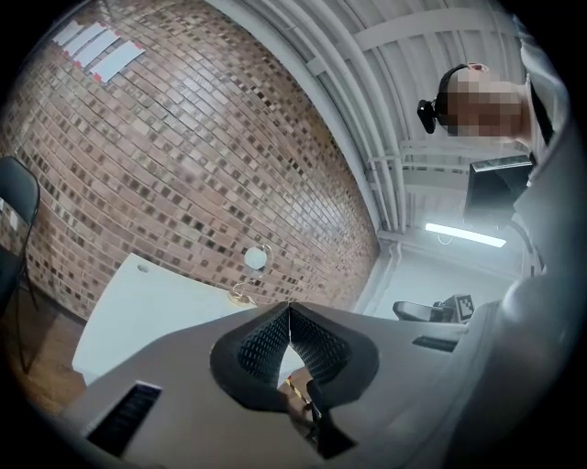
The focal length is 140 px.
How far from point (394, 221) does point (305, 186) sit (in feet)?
6.748

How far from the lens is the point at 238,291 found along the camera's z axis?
3.064 ft

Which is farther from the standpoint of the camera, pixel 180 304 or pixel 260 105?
pixel 260 105

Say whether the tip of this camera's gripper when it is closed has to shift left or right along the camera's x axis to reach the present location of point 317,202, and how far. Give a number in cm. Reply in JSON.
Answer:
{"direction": "right", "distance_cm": 25.0}

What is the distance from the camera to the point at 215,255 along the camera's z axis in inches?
31.03

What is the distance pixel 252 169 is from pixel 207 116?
16.19 inches

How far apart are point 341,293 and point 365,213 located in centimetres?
136.2

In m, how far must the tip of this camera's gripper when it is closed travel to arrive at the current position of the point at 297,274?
1.236

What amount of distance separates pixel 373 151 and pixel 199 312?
2.060m

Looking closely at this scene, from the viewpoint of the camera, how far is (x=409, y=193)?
1.946 meters

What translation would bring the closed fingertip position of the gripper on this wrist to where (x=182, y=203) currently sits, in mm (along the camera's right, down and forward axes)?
(-571, -203, 505)

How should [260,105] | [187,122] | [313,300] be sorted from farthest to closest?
[313,300], [260,105], [187,122]

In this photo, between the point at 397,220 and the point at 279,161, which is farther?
the point at 397,220

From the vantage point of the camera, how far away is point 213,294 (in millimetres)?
700

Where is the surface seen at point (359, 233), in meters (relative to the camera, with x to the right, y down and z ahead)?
(1.093, 0.016, 2.020)

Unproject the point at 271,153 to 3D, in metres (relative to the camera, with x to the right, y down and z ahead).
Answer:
(-0.128, -0.538, 0.862)

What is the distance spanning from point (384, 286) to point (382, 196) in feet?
6.673

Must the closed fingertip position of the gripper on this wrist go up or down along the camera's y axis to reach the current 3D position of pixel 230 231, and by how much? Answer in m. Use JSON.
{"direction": "up", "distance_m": 0.058}

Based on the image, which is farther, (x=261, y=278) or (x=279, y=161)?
(x=261, y=278)

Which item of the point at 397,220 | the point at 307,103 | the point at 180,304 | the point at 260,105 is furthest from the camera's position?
the point at 397,220

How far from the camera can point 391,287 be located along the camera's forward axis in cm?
252.4

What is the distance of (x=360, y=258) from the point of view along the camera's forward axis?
2300mm

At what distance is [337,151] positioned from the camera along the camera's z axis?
129.2cm

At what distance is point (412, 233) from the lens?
7.531 ft

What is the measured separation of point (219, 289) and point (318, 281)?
1.120m

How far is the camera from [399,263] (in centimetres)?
266.1

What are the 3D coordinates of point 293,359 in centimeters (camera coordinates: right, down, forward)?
(2.1, 65.4, 55.8)
